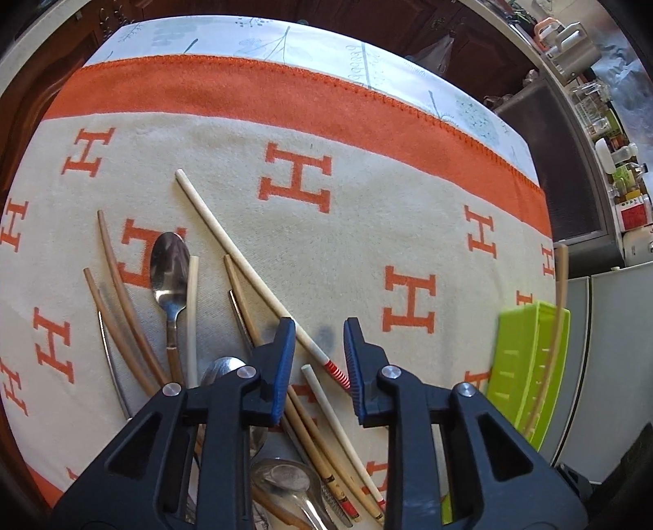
Operator: What's the distance to point [389, 168] from the camera position? No need to be exact.
Robot: Roughly 17 centimeters from the viewpoint.
Operator: How far back from the lens is point [221, 320]? No need to be exact.
Robot: Roughly 13 centimeters.
Operator: Point [175, 434] from point [221, 320], distance? No need to be exact.
Robot: It's about 8 centimeters.
Operator: Which sits further from the lens, point [302, 223] or point [175, 434]?
Robot: The farther one is point [302, 223].
